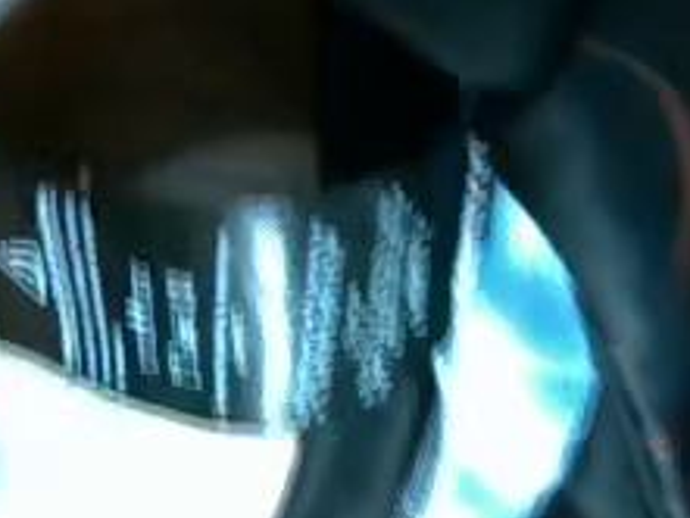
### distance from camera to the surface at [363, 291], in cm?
8.7cm

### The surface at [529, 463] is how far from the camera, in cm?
13.5cm

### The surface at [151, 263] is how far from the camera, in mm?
81mm

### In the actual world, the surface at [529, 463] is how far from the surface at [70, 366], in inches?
2.6in

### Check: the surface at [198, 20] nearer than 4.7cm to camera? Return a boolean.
false

